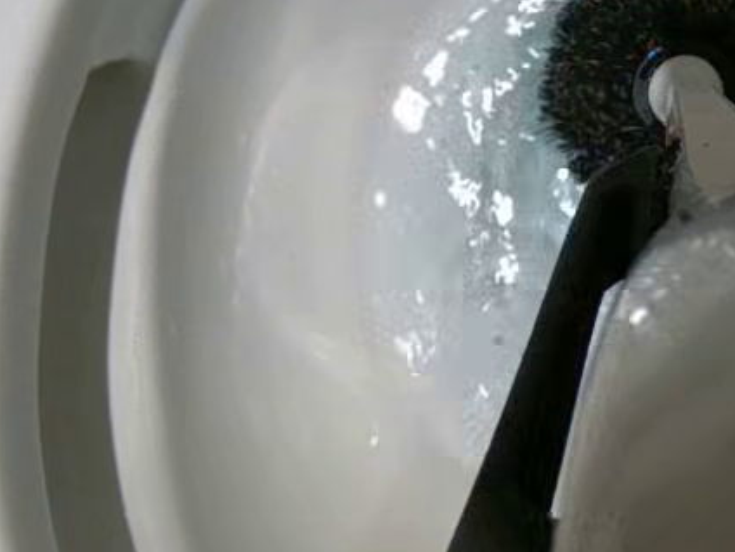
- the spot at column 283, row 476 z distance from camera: 43 centimeters.
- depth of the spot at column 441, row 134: 44 centimeters.
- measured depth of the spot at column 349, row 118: 43 centimeters.
